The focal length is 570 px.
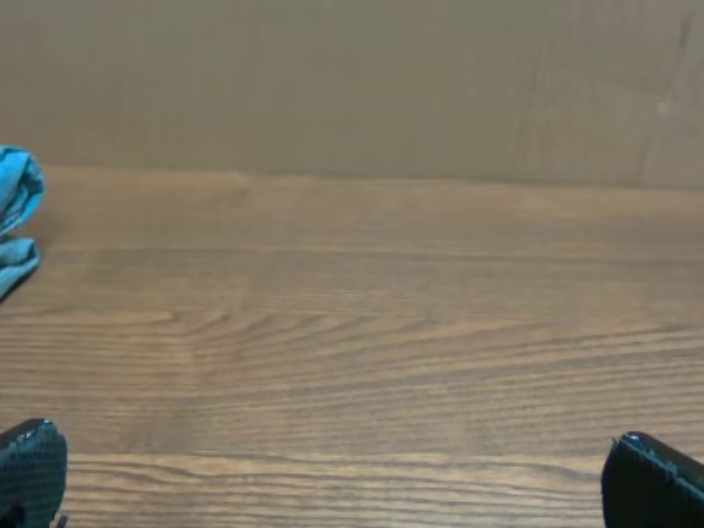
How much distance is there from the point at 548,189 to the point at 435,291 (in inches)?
10.09

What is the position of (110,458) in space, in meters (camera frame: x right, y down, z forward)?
(-0.124, 0.100, 0.291)

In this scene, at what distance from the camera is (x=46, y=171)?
58.0cm

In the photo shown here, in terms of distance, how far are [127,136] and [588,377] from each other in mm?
487

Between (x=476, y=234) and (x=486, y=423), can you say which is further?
(x=476, y=234)

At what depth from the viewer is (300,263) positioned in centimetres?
46.3

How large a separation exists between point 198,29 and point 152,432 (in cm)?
39.1

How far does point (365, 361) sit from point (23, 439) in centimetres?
29.2

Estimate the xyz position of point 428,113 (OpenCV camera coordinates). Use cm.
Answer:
(8.0, -15.7, 59.5)

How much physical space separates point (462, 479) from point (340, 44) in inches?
16.52

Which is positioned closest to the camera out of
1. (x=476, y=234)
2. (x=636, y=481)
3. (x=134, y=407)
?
(x=636, y=481)

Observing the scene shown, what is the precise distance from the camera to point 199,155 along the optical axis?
1.971 feet

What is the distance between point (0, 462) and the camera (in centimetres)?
7.8

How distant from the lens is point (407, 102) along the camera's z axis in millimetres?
587

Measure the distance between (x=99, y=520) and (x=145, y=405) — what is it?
7.2 centimetres

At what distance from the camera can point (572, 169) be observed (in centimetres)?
63.8

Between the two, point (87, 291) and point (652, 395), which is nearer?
point (652, 395)

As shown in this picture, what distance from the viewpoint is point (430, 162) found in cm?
62.2

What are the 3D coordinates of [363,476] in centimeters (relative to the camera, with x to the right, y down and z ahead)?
(0.6, 10.8, 29.3)

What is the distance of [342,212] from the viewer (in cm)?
54.5

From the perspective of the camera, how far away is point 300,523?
0.269 m

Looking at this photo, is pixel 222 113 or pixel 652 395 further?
pixel 222 113

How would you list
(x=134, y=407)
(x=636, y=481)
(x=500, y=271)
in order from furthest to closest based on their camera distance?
(x=500, y=271) > (x=134, y=407) > (x=636, y=481)
